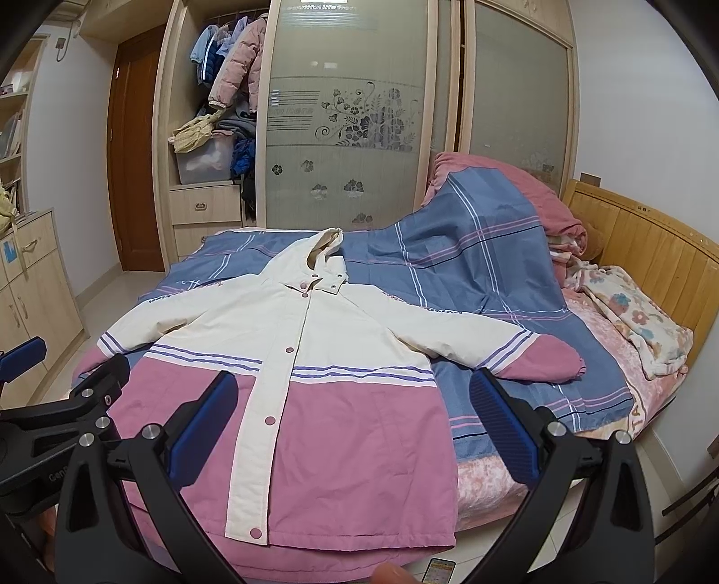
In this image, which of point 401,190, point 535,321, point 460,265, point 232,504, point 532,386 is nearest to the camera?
point 232,504

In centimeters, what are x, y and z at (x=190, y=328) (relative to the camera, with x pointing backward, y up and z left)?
(-48.8, -7.1, 33.7)

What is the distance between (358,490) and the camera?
0.909 feet

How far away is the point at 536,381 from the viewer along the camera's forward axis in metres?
0.455

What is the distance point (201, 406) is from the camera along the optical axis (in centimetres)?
8.2

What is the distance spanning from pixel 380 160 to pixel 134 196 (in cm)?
184.9

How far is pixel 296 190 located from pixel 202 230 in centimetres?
58.0

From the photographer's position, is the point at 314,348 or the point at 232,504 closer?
the point at 232,504

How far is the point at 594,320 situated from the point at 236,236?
1422mm

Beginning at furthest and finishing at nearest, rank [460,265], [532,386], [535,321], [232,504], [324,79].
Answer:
[324,79], [460,265], [535,321], [532,386], [232,504]

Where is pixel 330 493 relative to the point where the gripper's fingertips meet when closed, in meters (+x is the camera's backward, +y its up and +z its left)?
(-0.142, -0.206, 0.032)

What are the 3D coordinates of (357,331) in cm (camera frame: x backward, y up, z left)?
(-54.8, -7.5, -0.2)

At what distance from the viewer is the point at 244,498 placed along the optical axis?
24.4 centimetres

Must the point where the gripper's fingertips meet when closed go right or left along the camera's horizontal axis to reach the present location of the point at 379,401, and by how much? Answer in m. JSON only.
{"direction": "right", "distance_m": 0.033}

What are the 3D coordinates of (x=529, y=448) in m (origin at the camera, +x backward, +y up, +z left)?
(-0.061, -0.046, -0.052)

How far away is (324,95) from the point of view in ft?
3.337

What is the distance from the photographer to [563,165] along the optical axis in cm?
124.1

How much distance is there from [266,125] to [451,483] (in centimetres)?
138.5

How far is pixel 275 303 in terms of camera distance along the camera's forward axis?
0.610m

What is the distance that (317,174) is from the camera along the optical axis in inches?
47.38

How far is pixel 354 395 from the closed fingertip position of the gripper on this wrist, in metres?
0.297

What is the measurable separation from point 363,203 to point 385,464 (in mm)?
1185

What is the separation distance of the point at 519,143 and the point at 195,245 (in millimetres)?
1907

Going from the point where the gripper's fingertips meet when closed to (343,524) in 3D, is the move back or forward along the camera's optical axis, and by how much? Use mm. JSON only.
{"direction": "forward", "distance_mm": 109}

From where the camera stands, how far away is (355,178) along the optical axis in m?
1.231

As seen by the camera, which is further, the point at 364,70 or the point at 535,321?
the point at 364,70

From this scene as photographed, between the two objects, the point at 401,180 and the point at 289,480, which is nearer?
the point at 289,480
